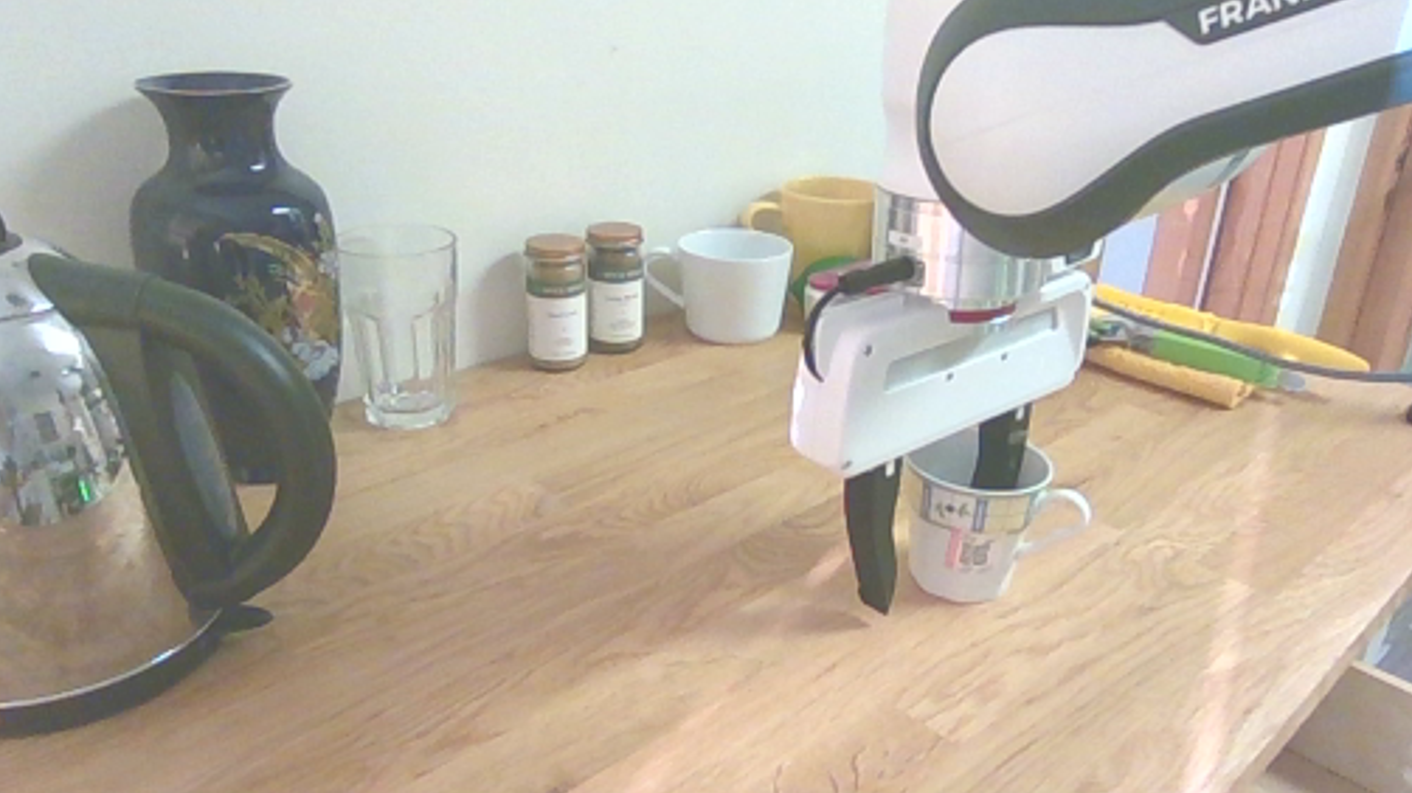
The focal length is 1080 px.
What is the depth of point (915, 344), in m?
0.53
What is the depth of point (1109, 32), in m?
0.35
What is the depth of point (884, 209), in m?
0.53
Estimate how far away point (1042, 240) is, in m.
0.39
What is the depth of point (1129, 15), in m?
0.34
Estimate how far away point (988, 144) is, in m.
0.38
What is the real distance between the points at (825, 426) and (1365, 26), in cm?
27.0
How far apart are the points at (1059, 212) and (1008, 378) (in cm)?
21.4
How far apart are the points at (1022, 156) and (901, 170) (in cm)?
14.4
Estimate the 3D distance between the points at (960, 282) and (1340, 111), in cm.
20.5
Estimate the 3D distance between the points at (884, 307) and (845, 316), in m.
0.02
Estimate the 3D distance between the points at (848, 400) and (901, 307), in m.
0.05
